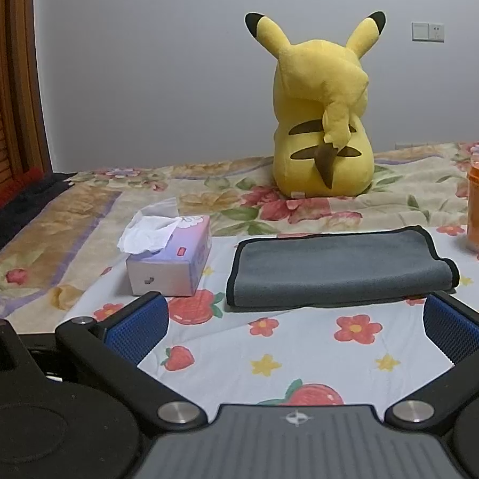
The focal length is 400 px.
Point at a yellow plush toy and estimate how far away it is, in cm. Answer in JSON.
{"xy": [322, 122], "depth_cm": 85.0}
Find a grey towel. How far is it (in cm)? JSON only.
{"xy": [338, 269], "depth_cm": 53.0}
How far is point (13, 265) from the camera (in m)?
0.541
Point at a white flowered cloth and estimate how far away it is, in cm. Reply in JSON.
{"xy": [311, 341], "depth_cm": 41.3}
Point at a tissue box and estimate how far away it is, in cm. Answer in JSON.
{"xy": [170, 256], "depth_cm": 48.8}
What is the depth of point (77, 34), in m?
1.601
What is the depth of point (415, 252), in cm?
57.6
